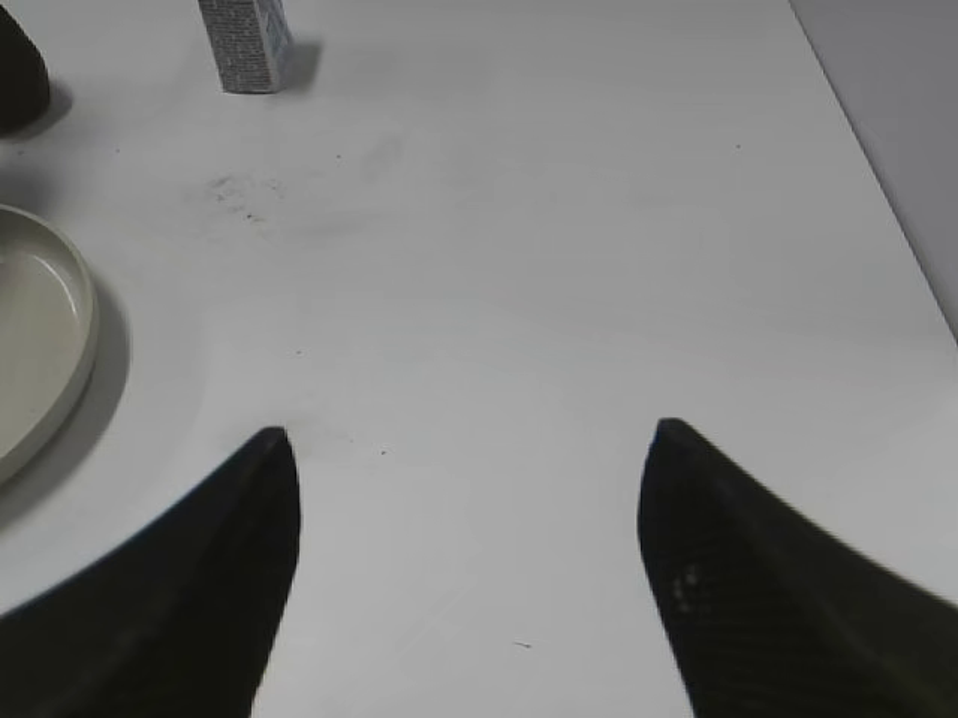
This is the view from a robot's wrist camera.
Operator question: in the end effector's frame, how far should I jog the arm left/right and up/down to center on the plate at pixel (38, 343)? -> 24.3 cm to the left, then 10.7 cm down
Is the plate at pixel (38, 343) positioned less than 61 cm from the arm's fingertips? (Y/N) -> Y
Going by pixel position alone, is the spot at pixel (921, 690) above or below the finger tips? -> below
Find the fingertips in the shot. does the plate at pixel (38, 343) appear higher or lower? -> higher
